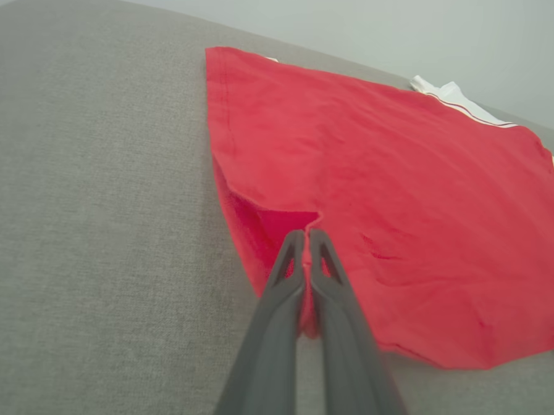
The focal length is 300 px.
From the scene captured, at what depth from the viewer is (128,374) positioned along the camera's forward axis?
14.7 cm

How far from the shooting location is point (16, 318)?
150 mm

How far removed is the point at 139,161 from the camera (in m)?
0.214

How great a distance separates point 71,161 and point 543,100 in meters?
0.907

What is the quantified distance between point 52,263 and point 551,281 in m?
0.352

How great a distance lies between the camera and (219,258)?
0.602 feet

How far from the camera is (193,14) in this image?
0.582 m

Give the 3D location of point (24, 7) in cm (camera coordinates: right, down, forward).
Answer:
(-26.7, -21.3, 34.0)

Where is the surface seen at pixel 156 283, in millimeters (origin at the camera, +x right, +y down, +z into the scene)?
(-64, 41, 170)

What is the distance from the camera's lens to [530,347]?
0.188 metres

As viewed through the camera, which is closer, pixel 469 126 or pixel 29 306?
pixel 29 306

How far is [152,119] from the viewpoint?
24.3 centimetres

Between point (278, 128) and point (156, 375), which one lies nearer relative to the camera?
point (156, 375)

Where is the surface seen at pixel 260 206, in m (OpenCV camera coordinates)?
(-0.010, -0.001, 0.192)

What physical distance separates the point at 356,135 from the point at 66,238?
23.0 centimetres

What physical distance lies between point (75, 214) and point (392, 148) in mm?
251

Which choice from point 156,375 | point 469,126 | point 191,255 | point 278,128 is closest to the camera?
point 156,375

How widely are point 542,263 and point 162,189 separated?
0.311m

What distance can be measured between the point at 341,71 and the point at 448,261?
0.934 ft

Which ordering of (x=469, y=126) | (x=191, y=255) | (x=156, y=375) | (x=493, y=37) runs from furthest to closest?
(x=493, y=37)
(x=469, y=126)
(x=191, y=255)
(x=156, y=375)

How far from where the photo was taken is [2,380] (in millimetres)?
138

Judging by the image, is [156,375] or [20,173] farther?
[20,173]

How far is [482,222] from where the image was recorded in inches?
9.69
